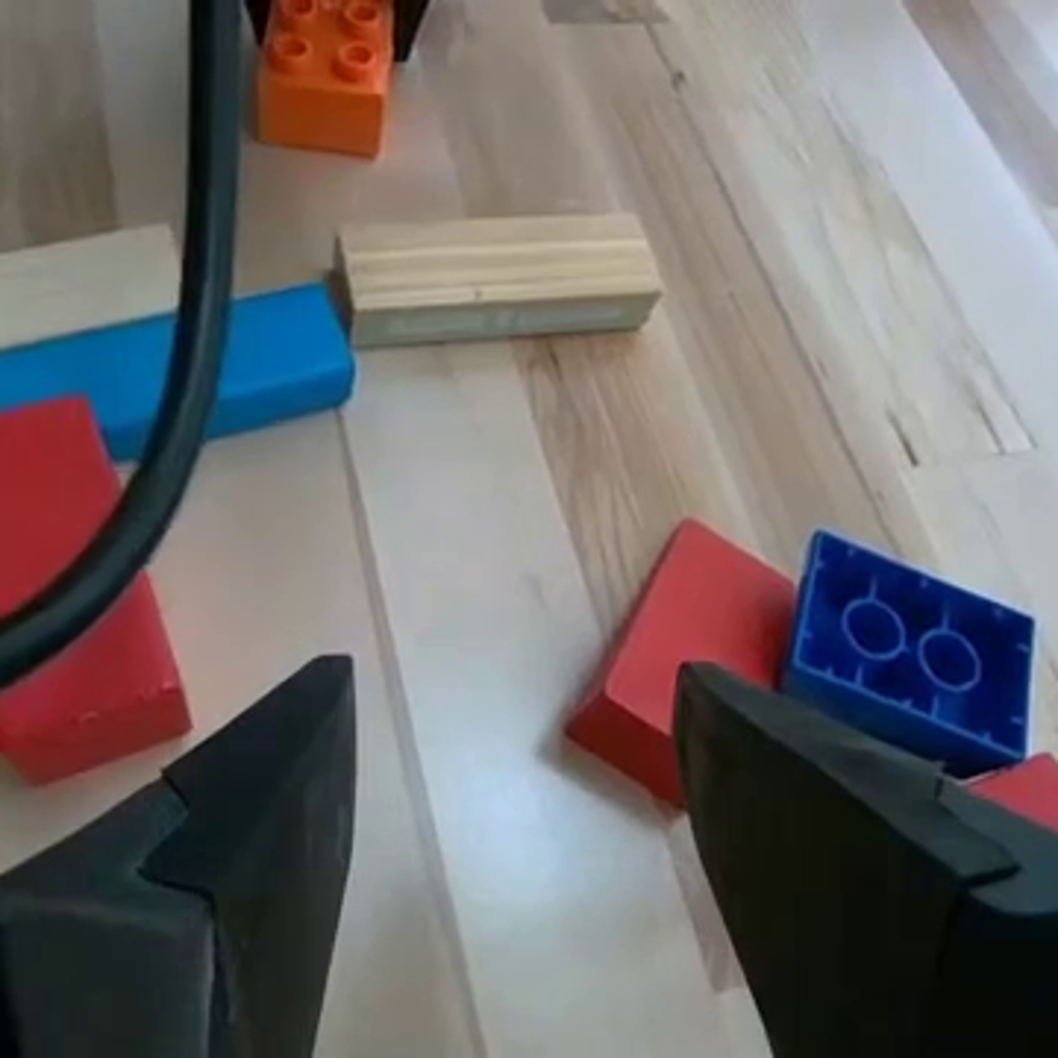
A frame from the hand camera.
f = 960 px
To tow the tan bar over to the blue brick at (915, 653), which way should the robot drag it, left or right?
Right
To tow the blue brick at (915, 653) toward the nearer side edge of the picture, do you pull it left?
No
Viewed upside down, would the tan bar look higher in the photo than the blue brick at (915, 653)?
No
